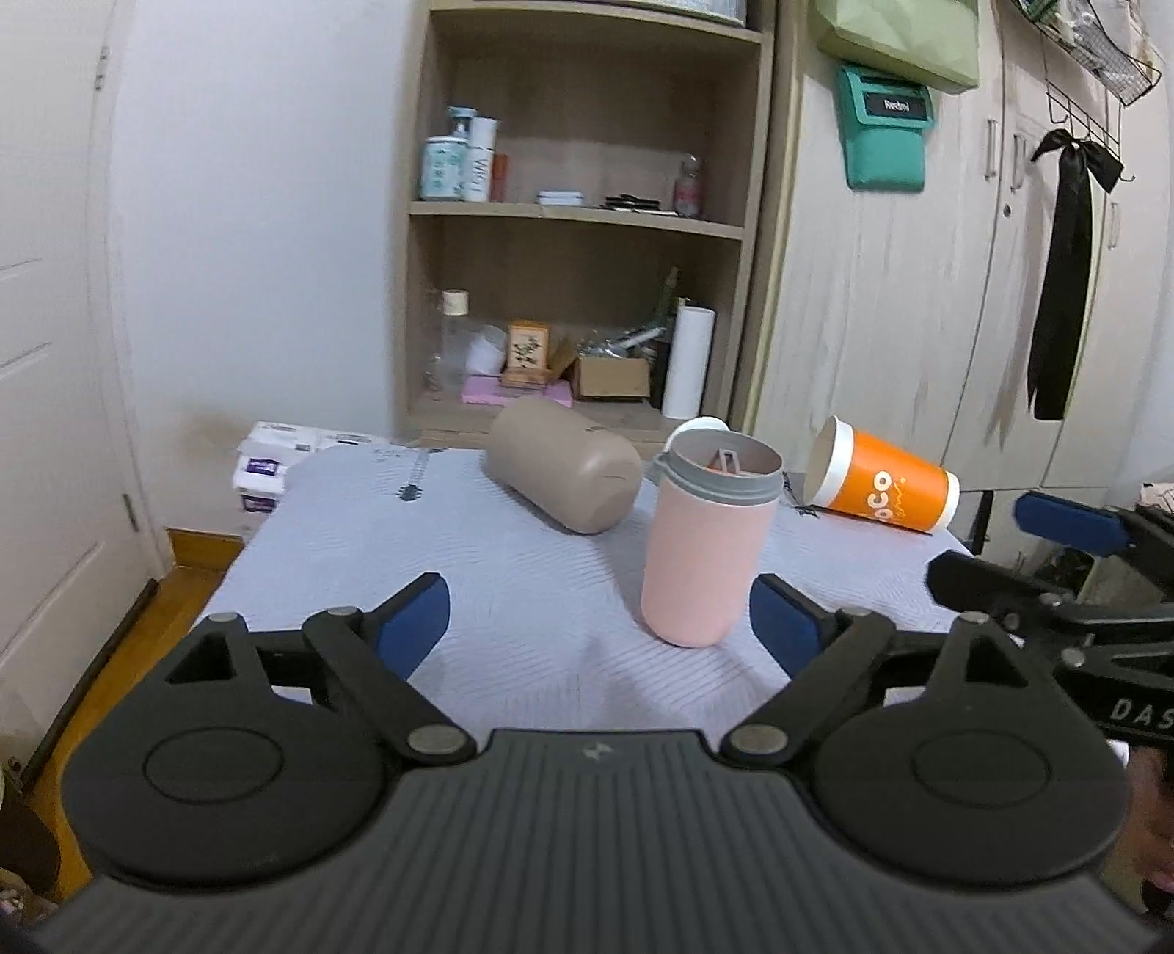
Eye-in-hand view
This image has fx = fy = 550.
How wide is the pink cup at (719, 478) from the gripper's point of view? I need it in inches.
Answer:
2.3 inches.
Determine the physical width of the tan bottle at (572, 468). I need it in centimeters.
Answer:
7.1 centimeters.
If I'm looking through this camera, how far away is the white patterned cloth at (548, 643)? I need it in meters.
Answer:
0.289 meters.
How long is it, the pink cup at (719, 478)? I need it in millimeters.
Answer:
122 millimeters.
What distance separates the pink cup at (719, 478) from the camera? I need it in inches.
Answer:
9.7 inches.
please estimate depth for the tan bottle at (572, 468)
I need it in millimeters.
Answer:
364 millimeters.
